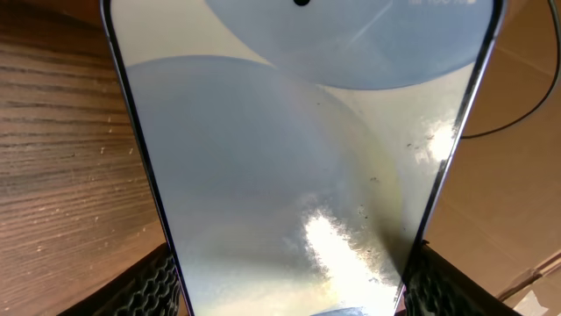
Input: Depth of the spot at pixel (481, 196) from the viewer? Measure in cm.
Output: 76.7
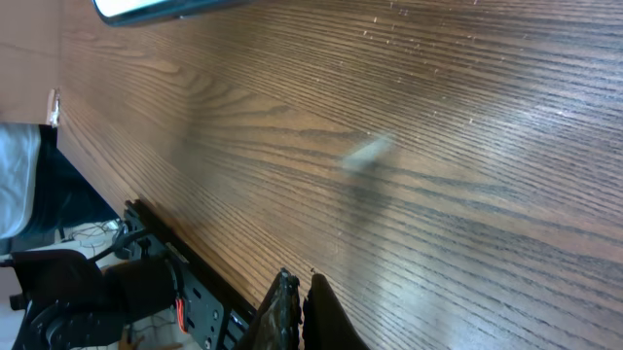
Input: Depth of the spot at pixel (384, 125) from the viewer? Measure in cm.
Output: 22.5
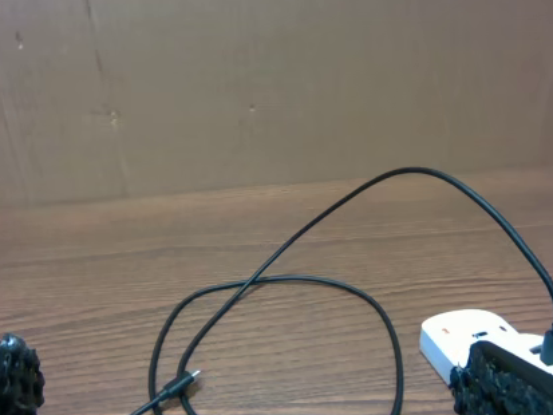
Input: Depth of the spot at pixel (161, 76) from the viewer? Measure in cm.
Output: 56.6
